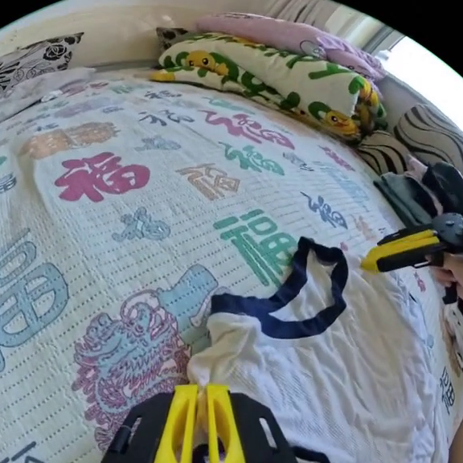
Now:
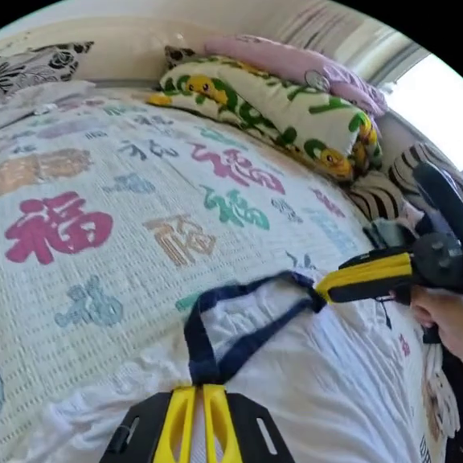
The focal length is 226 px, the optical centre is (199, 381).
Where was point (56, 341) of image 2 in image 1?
[115, 251]
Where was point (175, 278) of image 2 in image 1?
[210, 207]
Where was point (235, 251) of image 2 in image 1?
[257, 190]
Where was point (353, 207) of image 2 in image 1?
[362, 164]
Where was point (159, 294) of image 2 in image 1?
[198, 218]
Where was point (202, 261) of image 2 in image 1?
[231, 196]
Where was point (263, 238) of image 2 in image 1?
[280, 181]
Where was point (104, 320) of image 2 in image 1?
[155, 236]
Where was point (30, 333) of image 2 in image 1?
[91, 247]
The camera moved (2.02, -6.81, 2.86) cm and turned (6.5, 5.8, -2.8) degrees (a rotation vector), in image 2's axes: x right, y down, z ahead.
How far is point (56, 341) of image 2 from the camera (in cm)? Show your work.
Match in image 1: (115, 251)
Lens distortion: too large to triangulate
Estimated depth ≈ 14.7 cm
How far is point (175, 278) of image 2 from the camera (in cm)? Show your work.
Match in image 1: (210, 207)
Lens distortion: too large to triangulate
Estimated depth ≈ 19.1 cm
